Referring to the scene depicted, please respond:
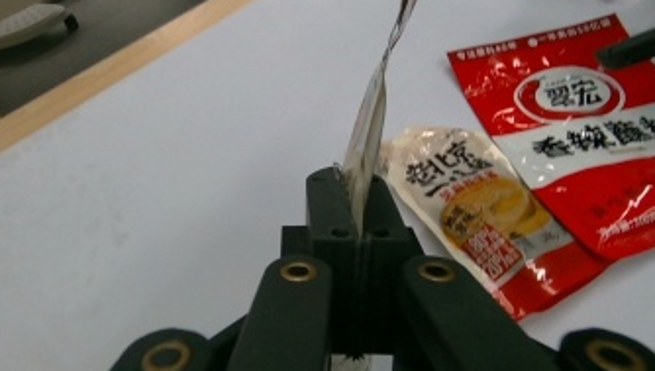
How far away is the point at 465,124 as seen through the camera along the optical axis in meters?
0.359

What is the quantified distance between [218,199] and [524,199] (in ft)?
0.727

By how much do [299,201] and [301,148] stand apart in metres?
0.054

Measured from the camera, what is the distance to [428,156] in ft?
1.093

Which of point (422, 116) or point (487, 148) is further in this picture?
point (422, 116)

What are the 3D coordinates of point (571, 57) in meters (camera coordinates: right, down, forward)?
(0.215, -0.113, 0.388)

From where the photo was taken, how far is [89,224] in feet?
1.075

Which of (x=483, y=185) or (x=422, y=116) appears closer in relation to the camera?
(x=483, y=185)

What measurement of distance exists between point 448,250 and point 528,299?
5.4 cm

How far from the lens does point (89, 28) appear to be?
167.4 centimetres

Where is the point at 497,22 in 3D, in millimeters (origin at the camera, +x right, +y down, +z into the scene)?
(172, -166, 441)

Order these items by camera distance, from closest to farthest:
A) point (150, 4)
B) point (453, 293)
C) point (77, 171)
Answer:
1. point (453, 293)
2. point (77, 171)
3. point (150, 4)

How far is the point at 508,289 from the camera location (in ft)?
0.844

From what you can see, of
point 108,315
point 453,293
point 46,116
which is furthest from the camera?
point 46,116

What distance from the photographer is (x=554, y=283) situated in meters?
0.254

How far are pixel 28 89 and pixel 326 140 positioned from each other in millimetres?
1577

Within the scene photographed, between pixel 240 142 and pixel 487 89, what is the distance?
220mm

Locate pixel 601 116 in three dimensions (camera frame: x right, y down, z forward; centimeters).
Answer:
(21.4, -5.4, 34.7)

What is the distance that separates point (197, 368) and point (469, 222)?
25.4 centimetres

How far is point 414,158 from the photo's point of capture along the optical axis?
0.332 metres

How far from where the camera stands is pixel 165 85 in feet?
1.400

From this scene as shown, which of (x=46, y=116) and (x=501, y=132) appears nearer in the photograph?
(x=501, y=132)

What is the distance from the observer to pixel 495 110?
0.363 meters
